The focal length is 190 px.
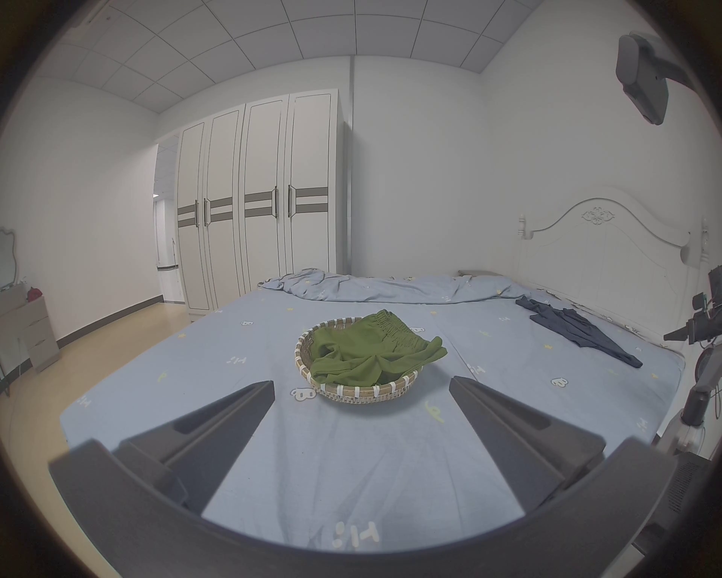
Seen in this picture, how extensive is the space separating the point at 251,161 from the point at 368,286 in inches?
52.63

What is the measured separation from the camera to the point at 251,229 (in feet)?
4.491

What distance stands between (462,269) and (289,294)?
1738 mm

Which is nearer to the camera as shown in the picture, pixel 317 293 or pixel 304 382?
pixel 304 382

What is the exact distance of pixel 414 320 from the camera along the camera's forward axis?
0.713 metres

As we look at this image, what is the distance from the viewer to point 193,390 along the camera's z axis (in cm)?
30.5

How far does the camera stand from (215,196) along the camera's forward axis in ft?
4.201

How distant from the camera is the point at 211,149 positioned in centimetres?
115.5

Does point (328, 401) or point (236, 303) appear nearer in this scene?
point (328, 401)

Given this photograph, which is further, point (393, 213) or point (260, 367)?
point (393, 213)

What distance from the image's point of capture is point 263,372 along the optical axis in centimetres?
40.0

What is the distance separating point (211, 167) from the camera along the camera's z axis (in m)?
1.205

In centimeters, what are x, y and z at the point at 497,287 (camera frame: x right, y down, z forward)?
(80.0, -1.2, 100.1)

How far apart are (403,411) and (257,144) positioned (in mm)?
1825

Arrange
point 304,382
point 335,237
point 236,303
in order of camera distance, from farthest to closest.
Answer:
point 335,237 → point 236,303 → point 304,382

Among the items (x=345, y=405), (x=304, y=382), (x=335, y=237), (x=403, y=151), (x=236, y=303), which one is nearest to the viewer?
(x=345, y=405)

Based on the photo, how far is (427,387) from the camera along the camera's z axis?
14.54 inches

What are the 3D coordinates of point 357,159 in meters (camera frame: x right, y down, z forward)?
(-0.042, -1.261, 1.678)

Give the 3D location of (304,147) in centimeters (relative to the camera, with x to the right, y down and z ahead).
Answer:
(-42.2, -104.5, 120.2)

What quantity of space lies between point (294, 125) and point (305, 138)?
151 mm

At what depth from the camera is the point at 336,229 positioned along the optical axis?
142.9 centimetres

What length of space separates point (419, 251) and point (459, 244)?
1.453 ft

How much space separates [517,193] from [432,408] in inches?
75.28
